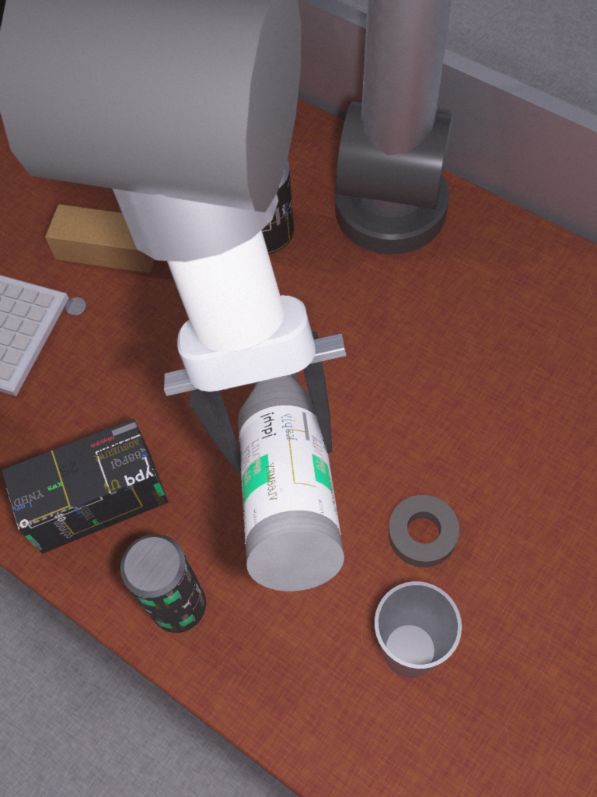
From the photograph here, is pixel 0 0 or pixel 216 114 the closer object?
pixel 216 114

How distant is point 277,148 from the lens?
41.6 cm

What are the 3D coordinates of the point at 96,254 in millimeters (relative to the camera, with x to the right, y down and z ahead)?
(-227, -161, 1009)

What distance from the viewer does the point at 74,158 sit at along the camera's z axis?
0.385 metres

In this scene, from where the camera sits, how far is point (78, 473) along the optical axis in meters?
0.831

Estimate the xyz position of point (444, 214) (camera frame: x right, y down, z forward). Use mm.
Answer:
(163, -206, 1005)

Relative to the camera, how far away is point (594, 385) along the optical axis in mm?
931

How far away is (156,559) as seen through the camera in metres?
0.727

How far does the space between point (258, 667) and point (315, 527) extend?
0.364 m

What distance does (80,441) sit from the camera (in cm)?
84.6

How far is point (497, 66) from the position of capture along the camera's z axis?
2.372 meters

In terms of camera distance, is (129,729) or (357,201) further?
(129,729)

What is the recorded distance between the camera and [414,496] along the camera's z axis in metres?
0.864

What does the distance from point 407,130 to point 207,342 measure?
1.636 feet

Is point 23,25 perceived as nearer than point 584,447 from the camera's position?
Yes

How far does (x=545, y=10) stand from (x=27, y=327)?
79.91 inches

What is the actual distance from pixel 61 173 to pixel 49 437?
56.9 cm
